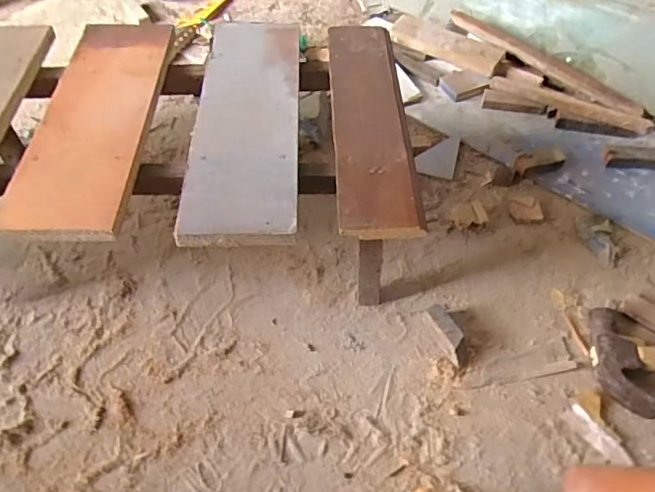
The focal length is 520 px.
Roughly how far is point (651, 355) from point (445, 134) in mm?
448

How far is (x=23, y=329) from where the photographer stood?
678 millimetres

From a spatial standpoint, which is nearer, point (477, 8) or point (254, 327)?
point (254, 327)

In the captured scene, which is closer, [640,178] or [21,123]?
[640,178]

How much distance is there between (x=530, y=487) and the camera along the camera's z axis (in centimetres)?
54.4

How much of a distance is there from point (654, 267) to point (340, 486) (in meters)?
0.51

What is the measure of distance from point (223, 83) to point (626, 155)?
61.4 centimetres

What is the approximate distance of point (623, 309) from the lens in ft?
2.18

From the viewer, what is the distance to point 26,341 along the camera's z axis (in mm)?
667

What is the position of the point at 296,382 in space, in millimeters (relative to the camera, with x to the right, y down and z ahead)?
(-38, 164, 622)

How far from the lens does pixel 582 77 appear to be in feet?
2.97

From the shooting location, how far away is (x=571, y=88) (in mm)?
909

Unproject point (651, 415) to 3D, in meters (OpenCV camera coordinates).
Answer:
(0.362, 0.190, 0.580)

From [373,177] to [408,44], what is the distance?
0.55 meters

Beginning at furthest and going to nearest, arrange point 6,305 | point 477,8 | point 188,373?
point 477,8 > point 6,305 > point 188,373

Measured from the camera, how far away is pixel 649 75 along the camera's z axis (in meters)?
0.86

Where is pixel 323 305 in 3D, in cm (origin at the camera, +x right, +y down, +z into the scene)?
(-0.6, 7.9, 68.5)

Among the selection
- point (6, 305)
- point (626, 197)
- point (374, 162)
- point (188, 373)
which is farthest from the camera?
point (626, 197)

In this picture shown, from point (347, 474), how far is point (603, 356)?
0.32 meters

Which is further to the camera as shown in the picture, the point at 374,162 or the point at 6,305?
the point at 6,305

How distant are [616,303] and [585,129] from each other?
1.069 ft

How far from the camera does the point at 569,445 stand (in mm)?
568

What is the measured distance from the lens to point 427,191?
31.42 inches
